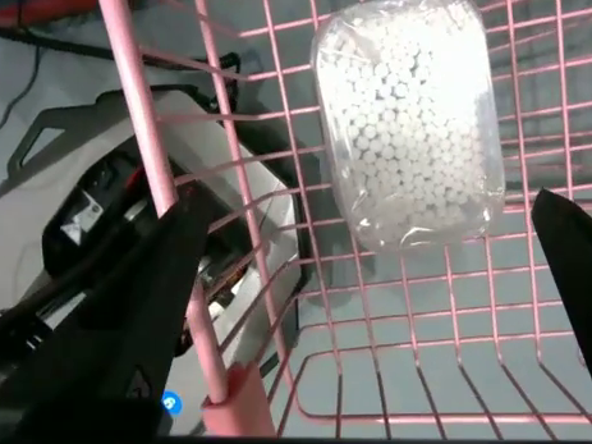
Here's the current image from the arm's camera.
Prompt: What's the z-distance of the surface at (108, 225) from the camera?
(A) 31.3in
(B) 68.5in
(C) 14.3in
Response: (A) 31.3in

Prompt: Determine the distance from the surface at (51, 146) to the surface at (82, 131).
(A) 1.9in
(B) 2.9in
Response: (B) 2.9in

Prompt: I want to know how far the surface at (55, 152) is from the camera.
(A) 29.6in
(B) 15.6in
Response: (A) 29.6in

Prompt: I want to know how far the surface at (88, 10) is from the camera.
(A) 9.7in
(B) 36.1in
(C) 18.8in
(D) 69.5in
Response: (B) 36.1in

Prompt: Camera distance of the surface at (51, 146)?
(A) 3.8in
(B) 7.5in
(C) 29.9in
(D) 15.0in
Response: (C) 29.9in

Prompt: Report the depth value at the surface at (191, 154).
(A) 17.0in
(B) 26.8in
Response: (B) 26.8in

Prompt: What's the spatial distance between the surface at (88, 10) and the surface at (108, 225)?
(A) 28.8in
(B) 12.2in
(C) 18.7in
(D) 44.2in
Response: (C) 18.7in

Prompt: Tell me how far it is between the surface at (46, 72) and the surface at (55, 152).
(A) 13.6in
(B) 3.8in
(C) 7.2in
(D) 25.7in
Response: (A) 13.6in

